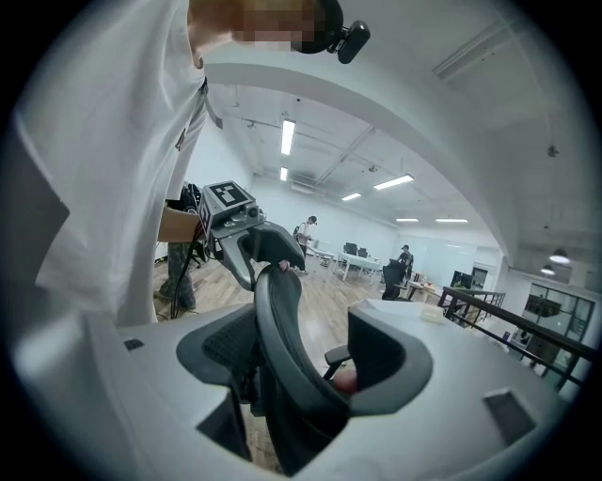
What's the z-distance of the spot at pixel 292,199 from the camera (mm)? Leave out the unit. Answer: 5235
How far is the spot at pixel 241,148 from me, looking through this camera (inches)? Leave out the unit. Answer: 138
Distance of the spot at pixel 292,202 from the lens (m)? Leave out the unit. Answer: 5.24
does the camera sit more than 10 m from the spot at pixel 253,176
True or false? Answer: False.
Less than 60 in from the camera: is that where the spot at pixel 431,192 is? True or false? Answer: False.
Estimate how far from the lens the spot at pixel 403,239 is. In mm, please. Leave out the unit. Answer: 5406
